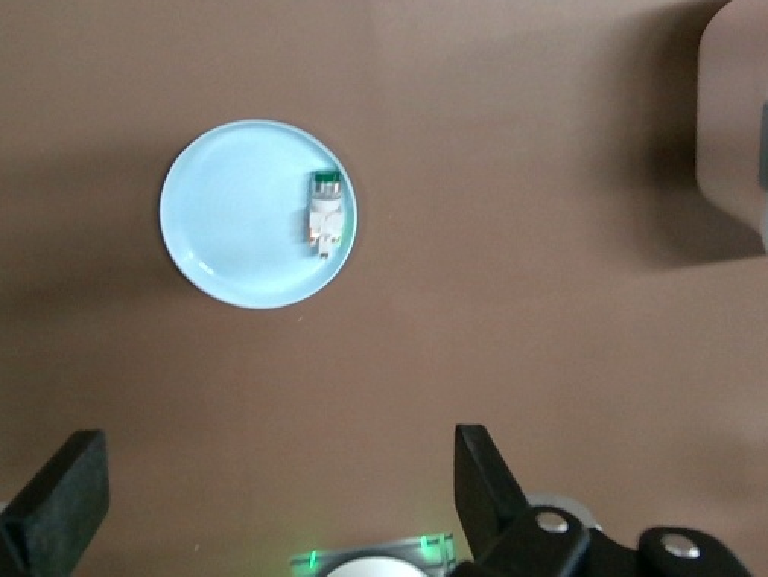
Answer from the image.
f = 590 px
In this image, the light blue plate seen at x=236, y=188 sits on the gripper's left.
Seen from the wrist camera, the light blue plate seen at x=236, y=188 sits off the gripper axis vertically, at 5.6 cm up.
The fingertips would draw level with the light blue plate seen at x=236, y=188 after a forward move of 40.2 cm.
